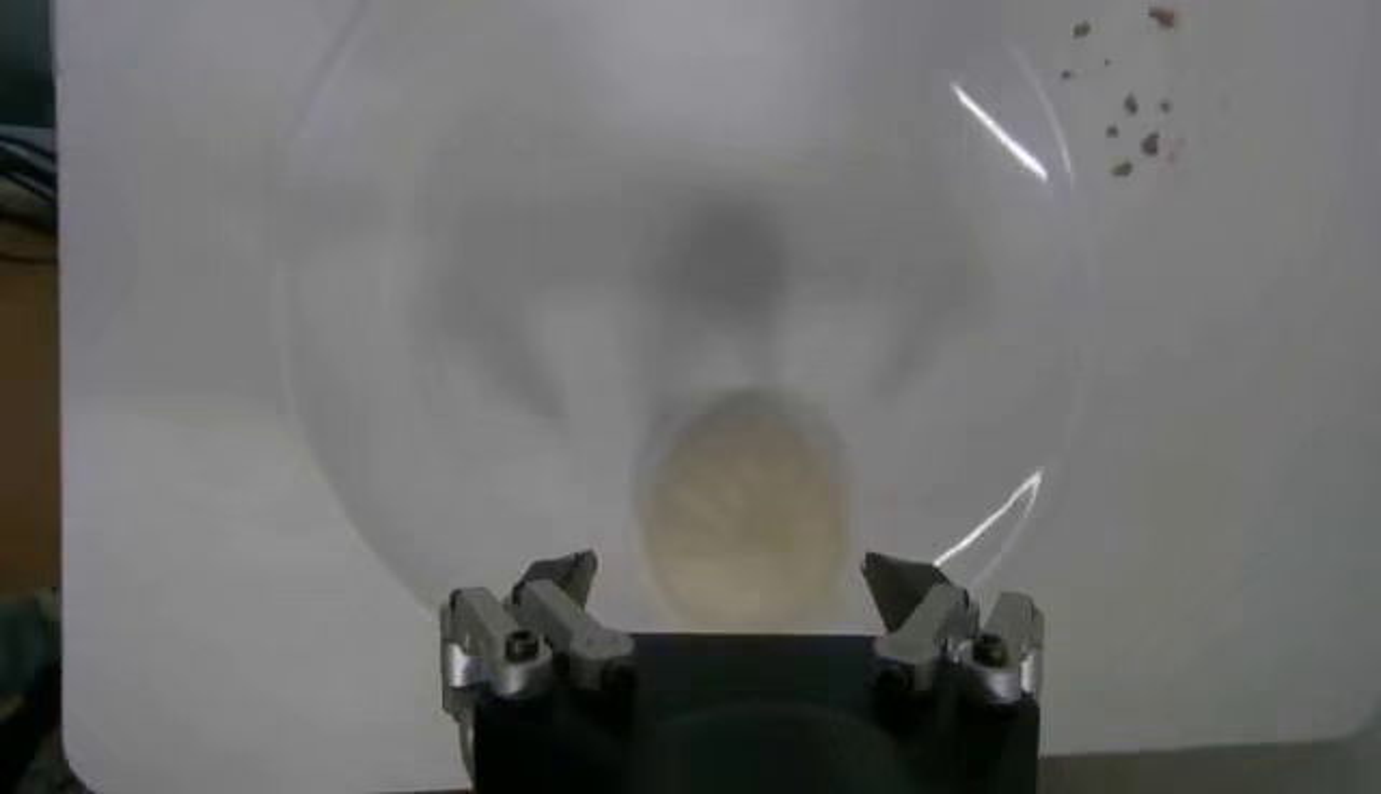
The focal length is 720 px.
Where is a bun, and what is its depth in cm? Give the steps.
Pixel: (745, 486)
Opposite edges: (637, 505), (849, 505)
Apparent size = 849 - 637 = 212 px
Physical size ≈ 9.0 cm
Depth = focal length * physical size / apparent size = 720 * 9.0 / 212 = 30.6 cm
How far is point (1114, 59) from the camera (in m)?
0.310
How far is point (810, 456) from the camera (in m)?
0.301
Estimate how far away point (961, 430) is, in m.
0.310
